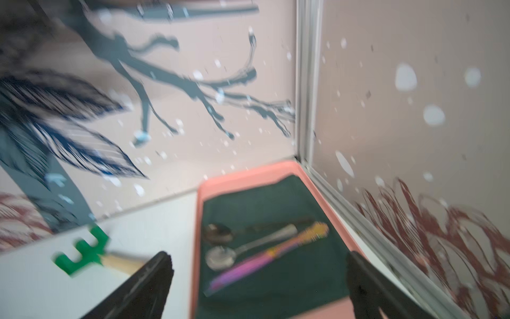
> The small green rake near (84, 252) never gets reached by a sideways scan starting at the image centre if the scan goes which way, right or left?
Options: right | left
right
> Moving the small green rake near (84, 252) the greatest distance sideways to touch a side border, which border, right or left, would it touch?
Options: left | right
right
